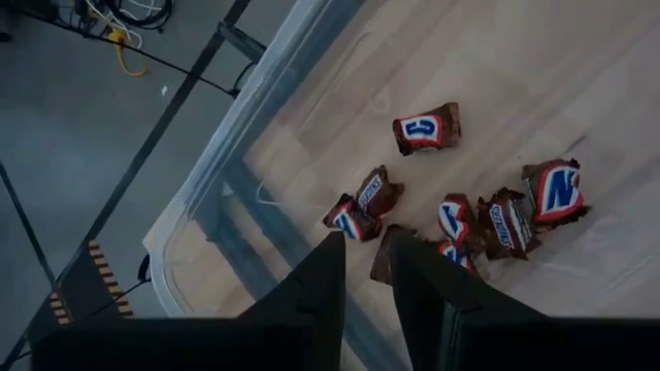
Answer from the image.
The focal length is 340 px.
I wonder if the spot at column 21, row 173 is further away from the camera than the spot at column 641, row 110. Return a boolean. true
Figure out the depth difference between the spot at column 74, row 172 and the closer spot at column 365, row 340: 1.71 metres
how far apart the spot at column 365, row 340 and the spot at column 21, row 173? 2.94 metres
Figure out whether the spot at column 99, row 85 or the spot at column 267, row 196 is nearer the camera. the spot at column 267, row 196
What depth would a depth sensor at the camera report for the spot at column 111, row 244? 1.84 metres
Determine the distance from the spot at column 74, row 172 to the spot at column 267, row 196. 2.24 metres
